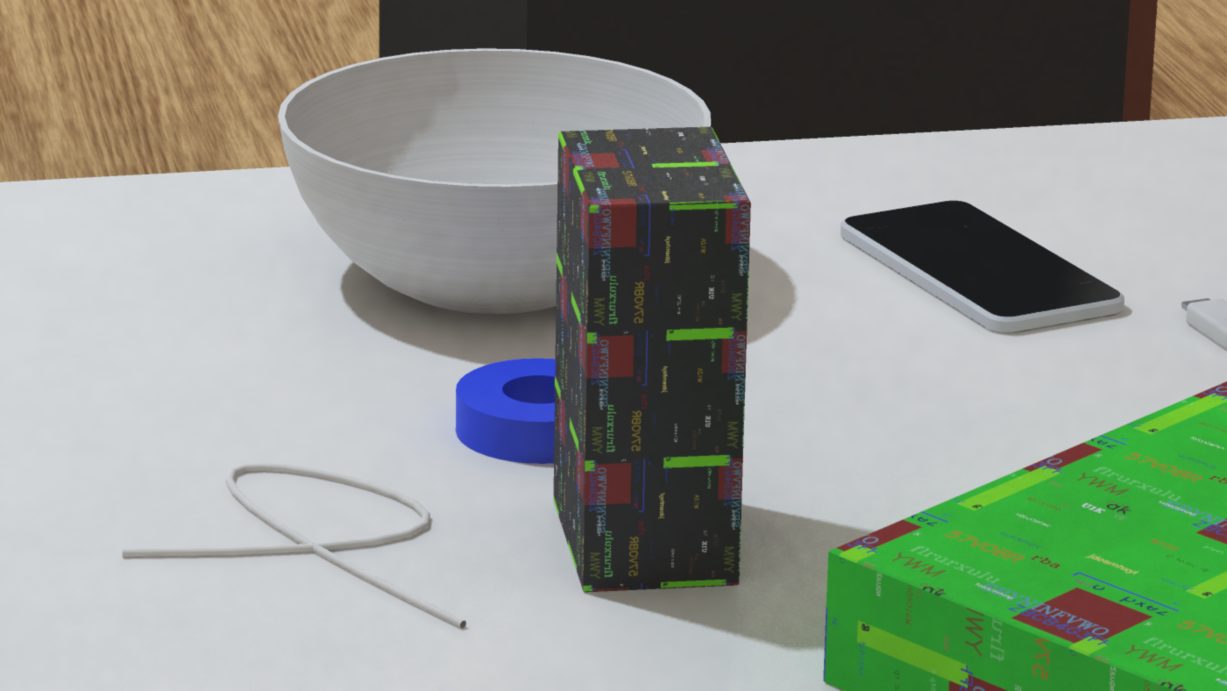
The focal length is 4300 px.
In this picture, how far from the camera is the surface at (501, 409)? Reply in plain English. 180 centimeters or so.
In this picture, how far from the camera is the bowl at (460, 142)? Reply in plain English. 206 centimeters or so.
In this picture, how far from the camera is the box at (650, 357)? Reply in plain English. 165 centimeters or so.
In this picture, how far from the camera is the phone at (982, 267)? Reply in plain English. 200 centimeters or so.
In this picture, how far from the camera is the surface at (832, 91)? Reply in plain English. 299 centimeters or so.
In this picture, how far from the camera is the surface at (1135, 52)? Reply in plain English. 362 centimeters or so.
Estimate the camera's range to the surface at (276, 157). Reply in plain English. I'd say 429 centimeters.
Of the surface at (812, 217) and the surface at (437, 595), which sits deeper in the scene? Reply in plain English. The surface at (812, 217) is further.
